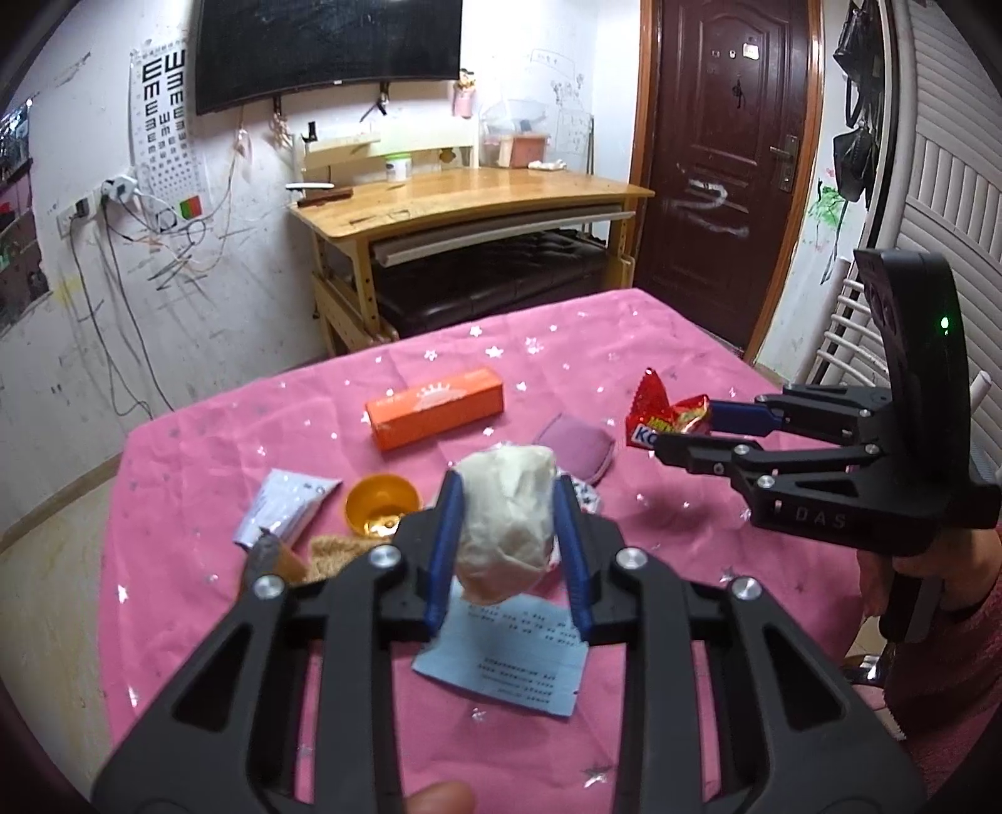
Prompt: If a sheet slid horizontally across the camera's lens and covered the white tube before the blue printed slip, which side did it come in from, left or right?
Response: left

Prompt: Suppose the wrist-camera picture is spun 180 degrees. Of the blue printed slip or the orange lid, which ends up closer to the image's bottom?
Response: the orange lid

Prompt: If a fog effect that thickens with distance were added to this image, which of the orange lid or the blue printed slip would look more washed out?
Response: the orange lid

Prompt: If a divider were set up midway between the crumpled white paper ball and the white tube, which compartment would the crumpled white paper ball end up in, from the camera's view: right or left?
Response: right

